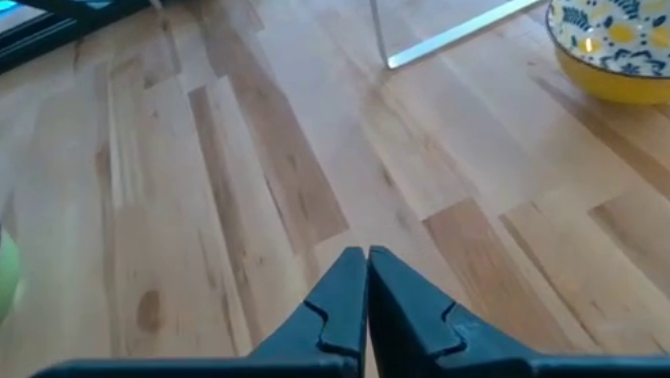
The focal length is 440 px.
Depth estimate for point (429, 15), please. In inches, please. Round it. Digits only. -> 17
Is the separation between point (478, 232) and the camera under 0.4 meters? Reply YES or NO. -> YES
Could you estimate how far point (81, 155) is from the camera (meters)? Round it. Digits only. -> 0.43
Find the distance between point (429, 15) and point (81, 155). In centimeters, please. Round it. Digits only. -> 37
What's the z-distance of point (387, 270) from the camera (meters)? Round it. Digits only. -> 0.09
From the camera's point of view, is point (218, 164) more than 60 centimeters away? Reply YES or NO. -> NO
